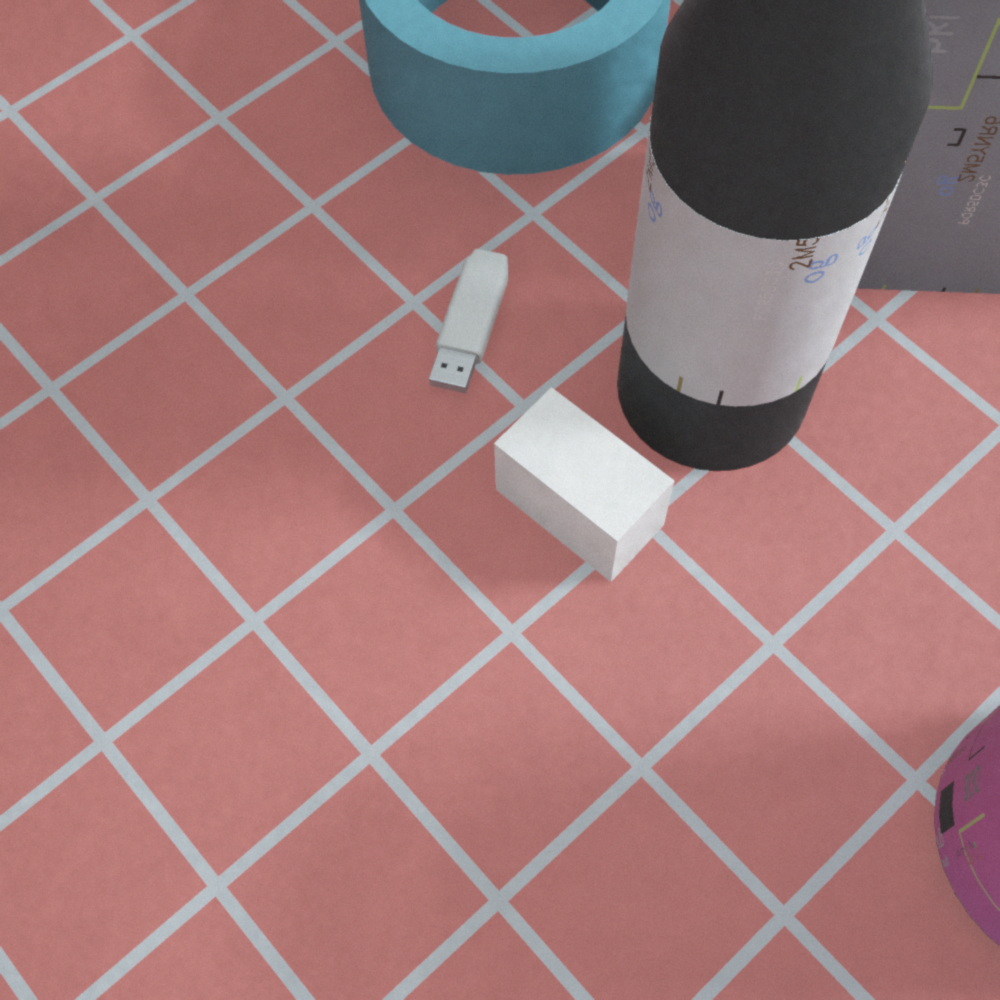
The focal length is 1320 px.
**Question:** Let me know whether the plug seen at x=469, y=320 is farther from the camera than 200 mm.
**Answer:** yep

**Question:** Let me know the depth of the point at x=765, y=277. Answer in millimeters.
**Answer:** 311 mm

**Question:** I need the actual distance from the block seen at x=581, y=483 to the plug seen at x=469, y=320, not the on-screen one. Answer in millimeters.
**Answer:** 79 mm

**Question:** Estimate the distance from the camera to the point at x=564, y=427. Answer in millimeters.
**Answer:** 375 mm

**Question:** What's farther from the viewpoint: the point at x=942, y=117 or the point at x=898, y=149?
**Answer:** the point at x=942, y=117

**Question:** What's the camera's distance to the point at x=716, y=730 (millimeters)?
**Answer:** 367 mm

